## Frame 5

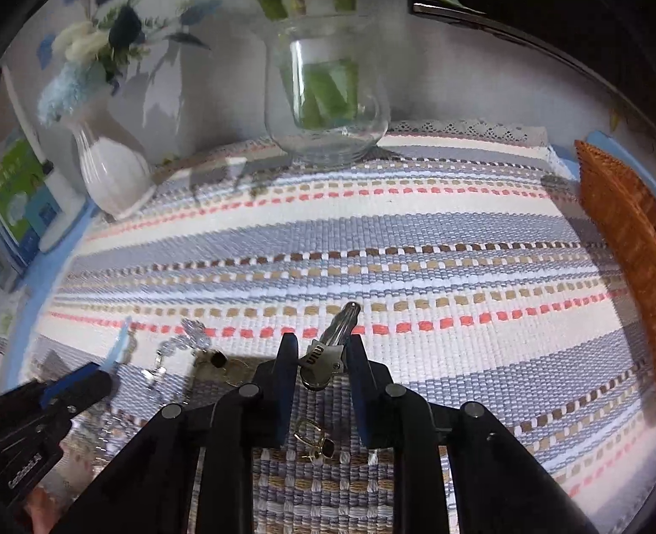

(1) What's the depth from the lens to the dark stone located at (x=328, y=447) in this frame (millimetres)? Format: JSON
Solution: {"answer_mm": 101}
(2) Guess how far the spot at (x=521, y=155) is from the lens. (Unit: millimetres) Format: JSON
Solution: {"answer_mm": 249}
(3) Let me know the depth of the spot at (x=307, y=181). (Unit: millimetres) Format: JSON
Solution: {"answer_mm": 234}
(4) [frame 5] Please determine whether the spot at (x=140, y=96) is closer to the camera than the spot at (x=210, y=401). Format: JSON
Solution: {"answer": false}
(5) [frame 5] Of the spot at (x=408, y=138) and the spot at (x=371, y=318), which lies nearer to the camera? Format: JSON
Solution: {"answer": "spot at (x=371, y=318)"}
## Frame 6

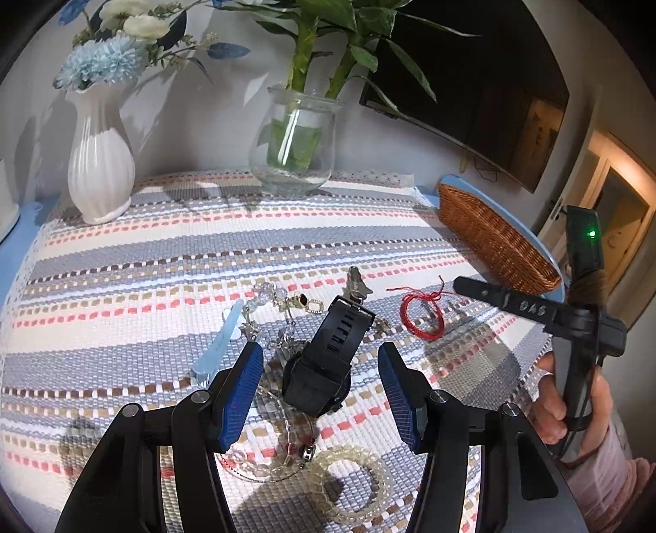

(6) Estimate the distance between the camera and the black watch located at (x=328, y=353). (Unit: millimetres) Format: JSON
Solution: {"answer_mm": 119}
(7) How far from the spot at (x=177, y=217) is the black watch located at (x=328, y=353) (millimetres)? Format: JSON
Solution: {"answer_mm": 250}
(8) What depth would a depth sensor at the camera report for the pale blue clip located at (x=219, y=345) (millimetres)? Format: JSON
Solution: {"answer_mm": 162}
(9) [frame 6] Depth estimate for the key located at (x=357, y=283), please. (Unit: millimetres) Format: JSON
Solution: {"answer_mm": 246}
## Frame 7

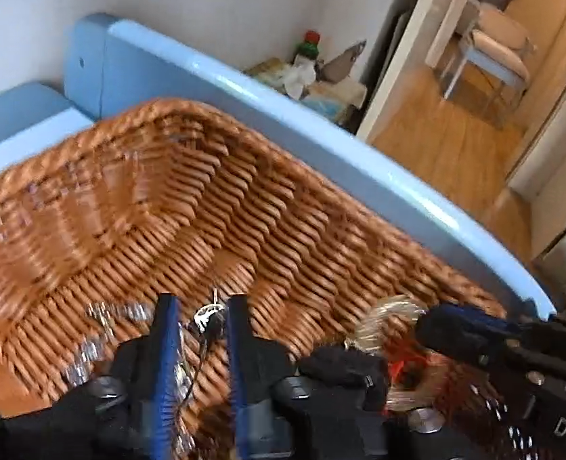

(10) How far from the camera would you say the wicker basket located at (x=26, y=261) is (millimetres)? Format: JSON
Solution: {"answer_mm": 162}
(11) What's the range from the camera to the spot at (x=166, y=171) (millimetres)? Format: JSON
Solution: {"answer_mm": 224}
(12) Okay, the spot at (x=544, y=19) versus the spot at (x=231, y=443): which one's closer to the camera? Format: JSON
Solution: {"answer": "spot at (x=231, y=443)"}
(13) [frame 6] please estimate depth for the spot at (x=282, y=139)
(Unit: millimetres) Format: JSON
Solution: {"answer_mm": 299}
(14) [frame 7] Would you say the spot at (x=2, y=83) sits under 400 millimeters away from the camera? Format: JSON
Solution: {"answer": true}
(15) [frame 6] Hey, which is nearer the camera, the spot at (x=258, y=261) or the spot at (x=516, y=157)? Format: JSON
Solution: {"answer": "spot at (x=258, y=261)"}
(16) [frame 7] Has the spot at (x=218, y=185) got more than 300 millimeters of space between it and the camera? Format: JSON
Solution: {"answer": false}
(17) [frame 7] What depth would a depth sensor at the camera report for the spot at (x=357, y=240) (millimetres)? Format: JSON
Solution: {"answer_mm": 211}
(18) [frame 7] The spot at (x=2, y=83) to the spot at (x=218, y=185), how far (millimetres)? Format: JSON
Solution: {"answer_mm": 204}
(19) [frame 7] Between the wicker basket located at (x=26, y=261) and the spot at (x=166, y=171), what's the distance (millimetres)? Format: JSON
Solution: {"answer_mm": 93}
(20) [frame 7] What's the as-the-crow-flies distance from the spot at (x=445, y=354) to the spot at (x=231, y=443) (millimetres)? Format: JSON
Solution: {"answer_mm": 100}
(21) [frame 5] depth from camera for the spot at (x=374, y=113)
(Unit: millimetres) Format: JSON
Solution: {"answer_mm": 222}
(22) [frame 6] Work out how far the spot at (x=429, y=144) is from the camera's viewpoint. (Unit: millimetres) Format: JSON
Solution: {"answer_mm": 537}
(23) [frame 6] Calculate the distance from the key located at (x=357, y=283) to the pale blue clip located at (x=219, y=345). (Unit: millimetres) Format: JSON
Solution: {"answer_mm": 141}
